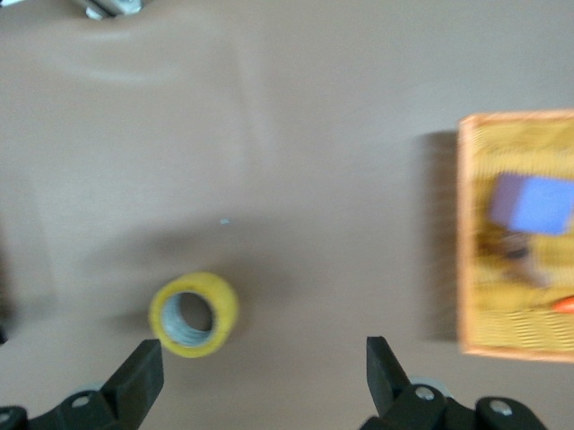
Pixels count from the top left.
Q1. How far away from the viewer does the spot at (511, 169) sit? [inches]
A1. Approximately 17.1 in.

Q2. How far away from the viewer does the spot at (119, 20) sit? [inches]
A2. Approximately 19.3 in.

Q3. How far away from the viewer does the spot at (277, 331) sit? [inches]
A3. Approximately 20.0 in.

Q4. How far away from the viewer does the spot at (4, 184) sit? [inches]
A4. Approximately 21.2 in.

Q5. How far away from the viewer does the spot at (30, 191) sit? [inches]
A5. Approximately 21.0 in.

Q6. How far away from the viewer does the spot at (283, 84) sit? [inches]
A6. Approximately 18.6 in.

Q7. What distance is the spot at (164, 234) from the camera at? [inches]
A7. Approximately 20.2 in.

